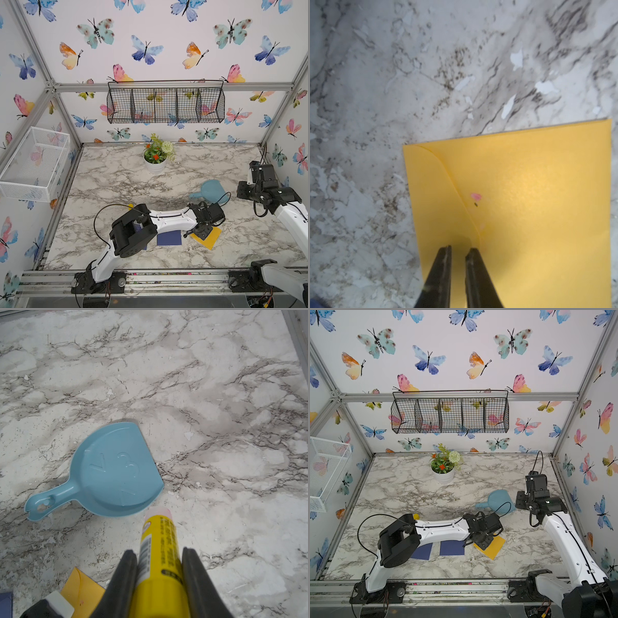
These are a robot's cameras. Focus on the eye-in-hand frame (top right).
Operator: Along the direction of approach, how far does the yellow envelope located at (527, 199) lie ahead of the tips, in centimeters? No need to be exact.
Robot: 1
Operator: In the gripper's own coordinates, how far up or down is the yellow envelope located at (527, 199) from its approach axis, in centimeters? No need to be exact. Use signs: + is down.
Robot: -3
Operator: Exercise: find the lateral displacement from the fingertips to the yellow envelope located at (527, 199). (Unit: centimeters) No need to be exact. Use signs: + is left.
Robot: -4
